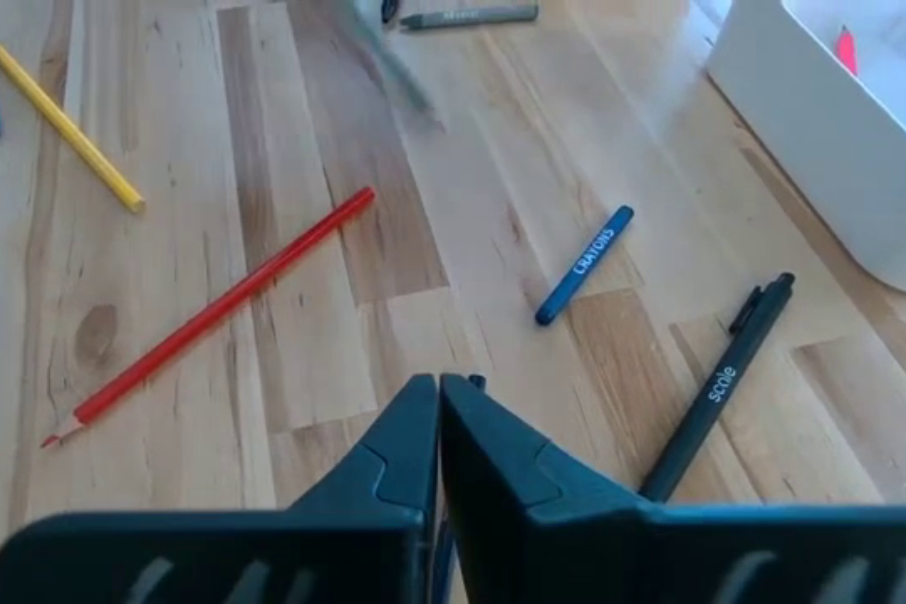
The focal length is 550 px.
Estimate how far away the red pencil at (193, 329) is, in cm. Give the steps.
Real size: about 17.3 cm
Opposite edges: (42, 447), (371, 192)
Size in the image = sqrt((371 - 42)^2 + (447 - 192)^2) = 416 px
Depth = focal length * real size / size in the image = 550 * 17.3 / 416 = 22.9 cm
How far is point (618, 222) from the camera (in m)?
0.257
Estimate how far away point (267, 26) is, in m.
0.334
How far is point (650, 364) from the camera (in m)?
0.227
